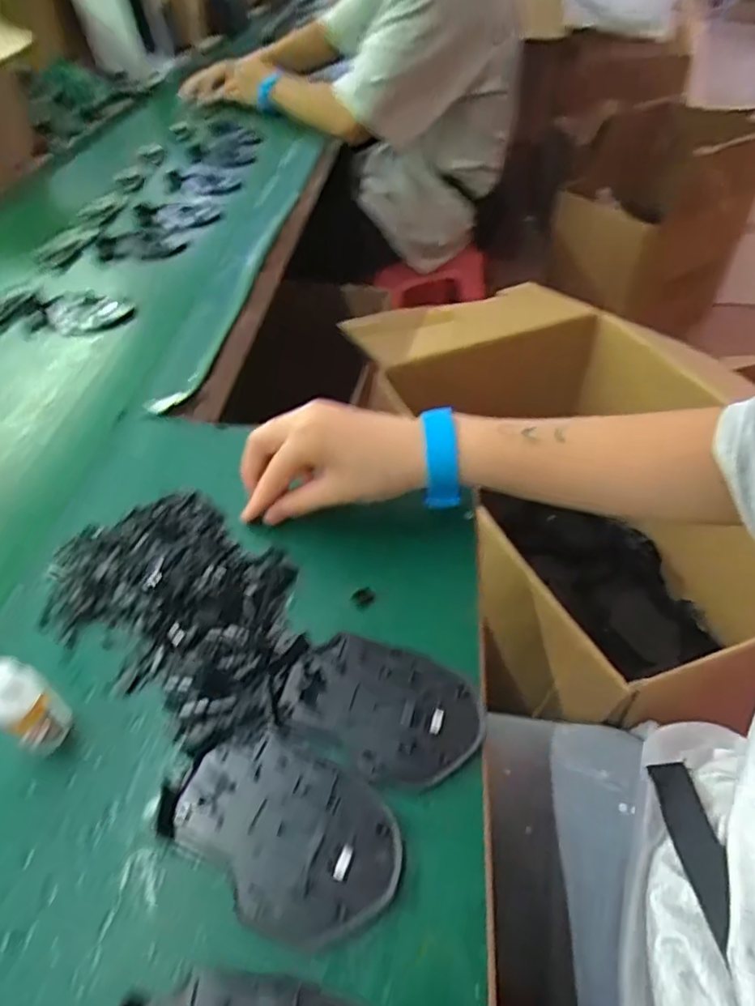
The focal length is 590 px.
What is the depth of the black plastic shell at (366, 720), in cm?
32.9
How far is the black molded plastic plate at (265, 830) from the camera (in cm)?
28.6
